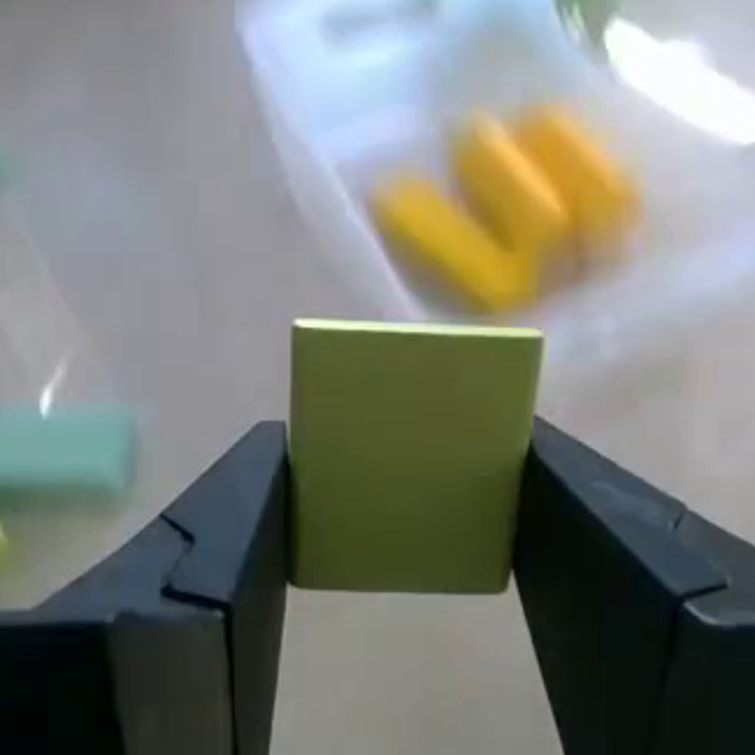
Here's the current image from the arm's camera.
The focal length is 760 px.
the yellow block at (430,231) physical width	2.7 cm
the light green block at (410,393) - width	2.9 cm
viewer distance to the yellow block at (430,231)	31.3 cm
